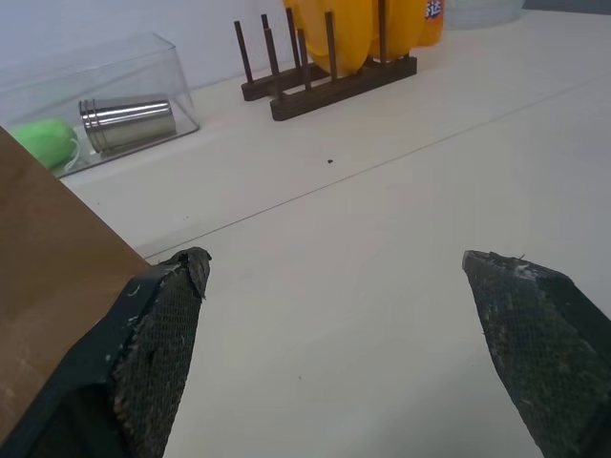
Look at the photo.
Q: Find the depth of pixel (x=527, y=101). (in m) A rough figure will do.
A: 0.37 m
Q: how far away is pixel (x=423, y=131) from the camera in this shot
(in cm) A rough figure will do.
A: 36 cm
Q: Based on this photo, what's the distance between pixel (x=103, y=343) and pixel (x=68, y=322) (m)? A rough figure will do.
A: 0.14 m
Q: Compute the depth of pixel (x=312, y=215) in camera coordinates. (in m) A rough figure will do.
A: 0.28 m
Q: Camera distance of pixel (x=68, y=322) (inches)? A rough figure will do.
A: 7 in
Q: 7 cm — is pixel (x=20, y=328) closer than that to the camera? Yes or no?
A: no
